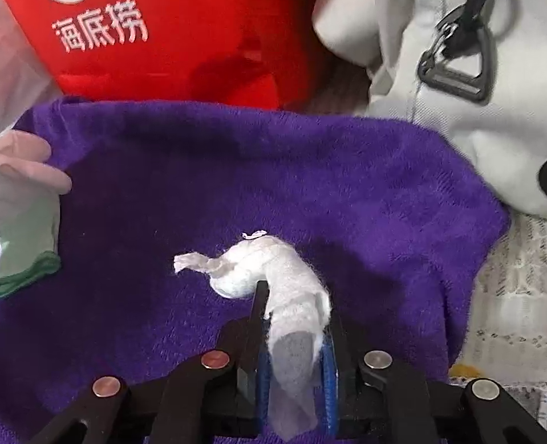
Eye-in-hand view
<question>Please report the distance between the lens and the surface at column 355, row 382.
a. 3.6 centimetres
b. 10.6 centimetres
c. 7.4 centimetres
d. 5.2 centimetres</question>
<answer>c. 7.4 centimetres</answer>
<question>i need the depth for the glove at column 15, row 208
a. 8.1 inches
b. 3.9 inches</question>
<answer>a. 8.1 inches</answer>
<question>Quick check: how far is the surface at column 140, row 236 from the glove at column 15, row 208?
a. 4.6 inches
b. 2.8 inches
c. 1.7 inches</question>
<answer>a. 4.6 inches</answer>
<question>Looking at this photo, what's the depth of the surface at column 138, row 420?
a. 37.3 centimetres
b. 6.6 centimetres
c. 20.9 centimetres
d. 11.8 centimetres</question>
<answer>b. 6.6 centimetres</answer>
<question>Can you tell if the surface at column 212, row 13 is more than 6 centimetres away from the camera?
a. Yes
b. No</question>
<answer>a. Yes</answer>
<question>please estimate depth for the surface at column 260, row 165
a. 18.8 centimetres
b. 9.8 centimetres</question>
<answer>a. 18.8 centimetres</answer>
